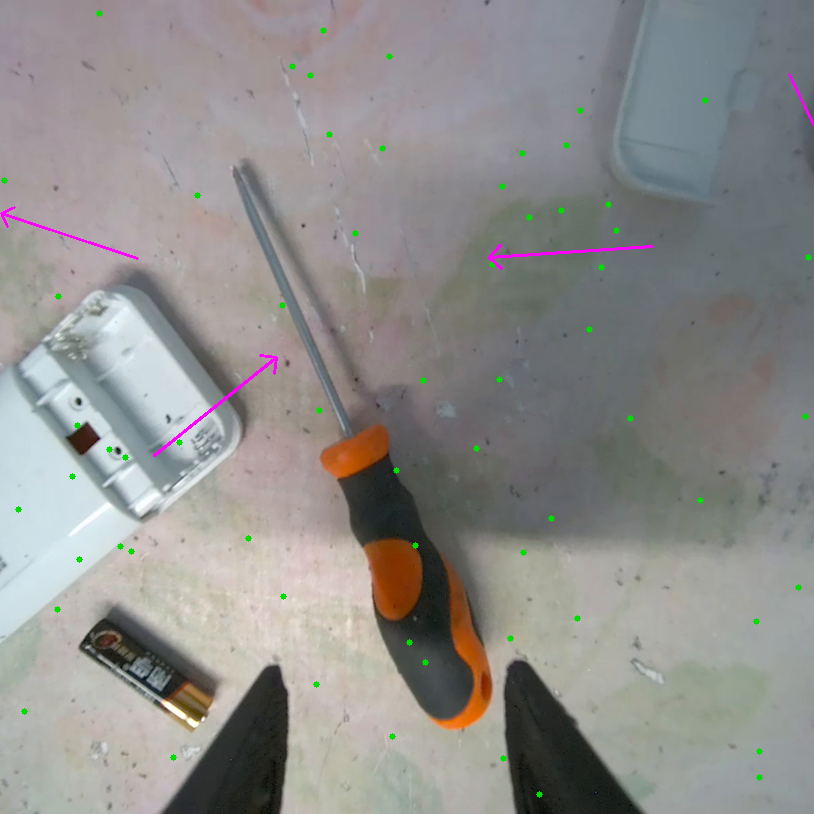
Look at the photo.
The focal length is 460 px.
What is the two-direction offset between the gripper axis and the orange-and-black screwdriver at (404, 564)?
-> 0.5 centimeters to the right, then 0.4 centimeters up
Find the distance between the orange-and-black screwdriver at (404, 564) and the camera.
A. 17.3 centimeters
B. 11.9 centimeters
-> B. 11.9 centimeters
